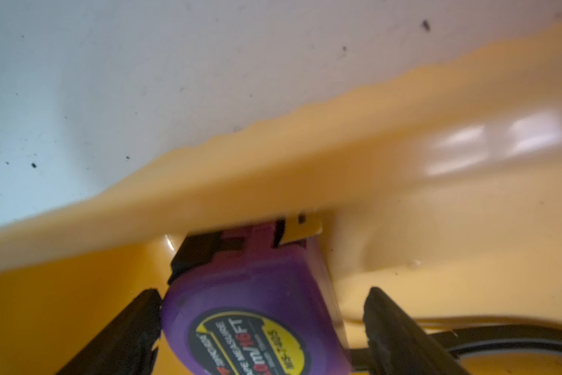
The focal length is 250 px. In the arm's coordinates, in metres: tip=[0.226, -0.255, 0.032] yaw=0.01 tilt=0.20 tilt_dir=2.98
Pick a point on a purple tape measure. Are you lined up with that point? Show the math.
Purple tape measure: at (250, 310)
Spot straight below the gripper: (263, 300)
Offset right in the picture ≈ -0.001 m
Offset up in the picture ≈ 0.014 m (as if seen from straight overhead; perspective puts the point's pixel below the landing spot)
Picture right, in the arm's axes = (cos(yaw), sin(yaw)) = (cos(0.01), sin(0.01)) = (1.000, 0.010)
Picture up, in the arm's axes = (-sin(yaw), cos(yaw)) = (-0.010, 1.000)
Move = offset right × picture right + offset up × picture up = -0.001 × (1.000, 0.010) + 0.014 × (-0.010, 1.000) = (-0.001, 0.014) m
Target = tip + move = (0.226, -0.255) + (-0.001, 0.014) = (0.225, -0.241) m
Distance to move = √((-0.001)² + 0.014²) = 0.014 m
Lined up (within 0.02 m)? 0.014 < 0.02, so yes
